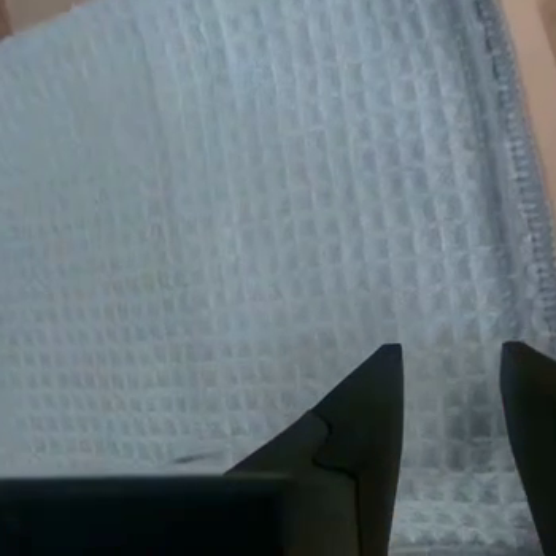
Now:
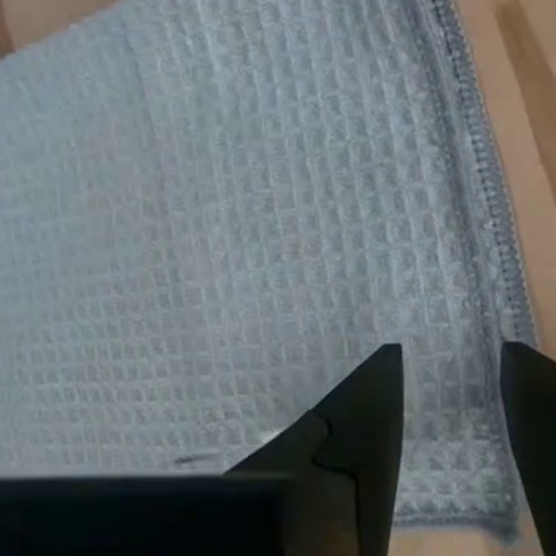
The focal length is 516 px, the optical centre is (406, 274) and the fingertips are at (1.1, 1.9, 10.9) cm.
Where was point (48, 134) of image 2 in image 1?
[46, 122]
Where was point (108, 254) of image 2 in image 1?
[109, 254]
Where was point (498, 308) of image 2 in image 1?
[534, 330]
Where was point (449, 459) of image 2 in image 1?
[476, 491]
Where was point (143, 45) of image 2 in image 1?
[152, 31]
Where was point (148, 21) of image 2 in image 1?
[158, 5]
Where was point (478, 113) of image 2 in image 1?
[519, 117]
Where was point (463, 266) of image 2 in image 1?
[498, 282]
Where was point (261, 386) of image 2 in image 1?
[271, 401]
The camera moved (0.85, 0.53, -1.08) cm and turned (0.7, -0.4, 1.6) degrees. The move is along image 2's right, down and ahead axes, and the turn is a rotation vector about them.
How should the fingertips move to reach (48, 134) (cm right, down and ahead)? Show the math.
Match in image 1: (46, 122)
Lens distortion: small
With the camera's turn undone = (46, 122) rotated by (-0.7, 0.4, -1.6) degrees = (49, 140)
Shift in y = 140 − 134 = 6 px, too small to triangulate
Depth ≈ 20.2 cm
Right of the camera ≈ -14.2 cm
Down from the camera ≈ -5.6 cm
Offset = (right, down, depth) − fingertips = (-14.2, -5.6, 20.2) − (1.1, 1.9, 10.9) = (-15.3, -7.5, 9.3) cm
Would closing now pinch that exact spot? no
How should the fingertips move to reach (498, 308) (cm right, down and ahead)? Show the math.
Match in image 1: (534, 330)
Lens distortion: small
With the camera's turn undone = (534, 330) rotated by (-0.7, 0.4, -1.6) degrees = (540, 333)
Shift in x = 540 − 498 = 42 px
Pixels from centre = 540 − 406 = 134 px
Depth = (focal length × move right − pixels from centre × move ahead) / shift = (516 × 0.85 − 134 × (-1.08)) / 42 = (438.6 − (-144.72)) / 42 = 583.32 / 42 = 13.9 cm
Right of the camera = (x − centre x) × depth / focal length = (498 − 406) × 13.9 / 516 = 2.5 cm
Down from the camera = (y − centre y) × depth / focal length = (308 − 274) × 13.9 / 516 = 0.9 cm
Offset = (right, down, depth) − fingertips = (2.5, 0.9, 13.9) − (1.1, 1.9, 10.9) = (1.4, -1.0, 3.0) cm
Would closing now pinch that exact spot? no
